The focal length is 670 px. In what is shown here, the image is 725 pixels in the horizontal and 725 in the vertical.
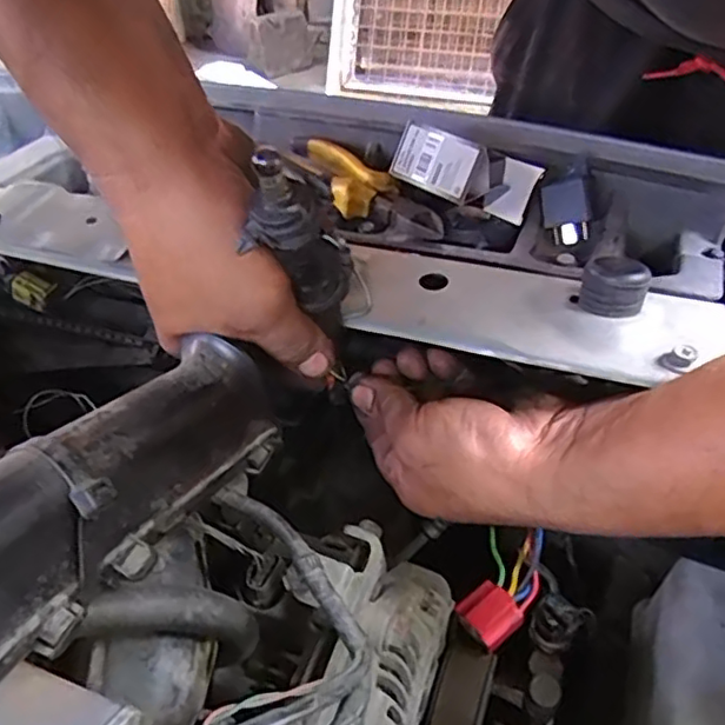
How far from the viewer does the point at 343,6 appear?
2.196m

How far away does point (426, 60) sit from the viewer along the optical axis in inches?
87.11

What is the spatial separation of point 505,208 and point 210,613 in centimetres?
29.0

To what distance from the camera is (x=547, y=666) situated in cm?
43.3

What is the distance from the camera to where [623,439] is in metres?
0.286

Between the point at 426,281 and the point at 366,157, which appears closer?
the point at 426,281

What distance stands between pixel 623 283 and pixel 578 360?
43 mm

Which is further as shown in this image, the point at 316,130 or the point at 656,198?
the point at 316,130

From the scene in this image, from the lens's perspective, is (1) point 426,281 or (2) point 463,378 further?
(2) point 463,378

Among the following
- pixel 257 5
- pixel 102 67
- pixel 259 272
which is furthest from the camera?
pixel 257 5

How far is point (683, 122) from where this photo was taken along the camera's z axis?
0.474m

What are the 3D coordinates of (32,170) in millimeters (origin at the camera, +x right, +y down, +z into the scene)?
(-260, -151, 523)

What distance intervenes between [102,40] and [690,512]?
282 millimetres

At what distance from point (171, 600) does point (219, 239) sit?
14.6 centimetres

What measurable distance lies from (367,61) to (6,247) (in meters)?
2.088

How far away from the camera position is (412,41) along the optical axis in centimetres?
220.8

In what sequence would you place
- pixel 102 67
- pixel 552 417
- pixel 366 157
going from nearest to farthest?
pixel 102 67 → pixel 552 417 → pixel 366 157

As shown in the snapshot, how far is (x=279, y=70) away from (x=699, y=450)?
8.629 feet

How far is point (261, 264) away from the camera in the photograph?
0.272m

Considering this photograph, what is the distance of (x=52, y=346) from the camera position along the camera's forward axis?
526mm

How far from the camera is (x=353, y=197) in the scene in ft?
1.361

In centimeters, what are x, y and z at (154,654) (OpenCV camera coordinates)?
(-8.8, 12.4, 28.6)

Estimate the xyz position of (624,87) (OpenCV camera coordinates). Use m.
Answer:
(0.188, -0.198, 0.484)
